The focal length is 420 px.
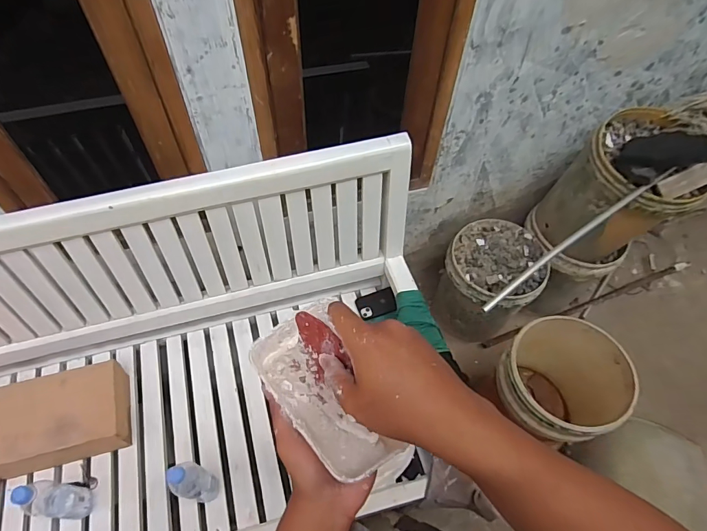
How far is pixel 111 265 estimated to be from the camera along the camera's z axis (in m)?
0.957

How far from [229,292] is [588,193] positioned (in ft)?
3.417

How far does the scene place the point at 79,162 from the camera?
1201 mm

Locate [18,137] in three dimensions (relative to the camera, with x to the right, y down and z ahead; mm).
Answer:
(-913, -347, 1088)

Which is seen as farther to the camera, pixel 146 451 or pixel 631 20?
pixel 631 20

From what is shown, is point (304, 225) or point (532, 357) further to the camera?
point (532, 357)

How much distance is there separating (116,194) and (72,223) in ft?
0.379

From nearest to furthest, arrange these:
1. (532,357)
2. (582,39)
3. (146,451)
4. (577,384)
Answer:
(146,451), (582,39), (577,384), (532,357)

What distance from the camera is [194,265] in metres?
1.030

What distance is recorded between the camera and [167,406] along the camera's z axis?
1081 mm

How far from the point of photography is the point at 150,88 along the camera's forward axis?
873mm

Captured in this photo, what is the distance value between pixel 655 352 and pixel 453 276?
3.406 ft

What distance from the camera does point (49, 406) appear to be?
968 mm

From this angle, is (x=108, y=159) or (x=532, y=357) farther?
(x=532, y=357)

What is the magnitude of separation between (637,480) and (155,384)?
4.873 ft

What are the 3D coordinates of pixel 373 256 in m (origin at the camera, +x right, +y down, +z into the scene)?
(0.050, -0.022, 1.202)

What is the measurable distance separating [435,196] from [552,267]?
0.461 m

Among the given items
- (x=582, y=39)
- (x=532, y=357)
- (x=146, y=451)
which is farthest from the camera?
(x=532, y=357)

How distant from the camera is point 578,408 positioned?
1.404m

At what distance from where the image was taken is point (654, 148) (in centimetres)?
117.2

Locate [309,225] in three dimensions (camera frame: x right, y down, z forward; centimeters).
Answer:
(-11.6, -9.8, 106.0)

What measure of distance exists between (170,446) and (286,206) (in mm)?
695

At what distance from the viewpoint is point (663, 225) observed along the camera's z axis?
197.6cm
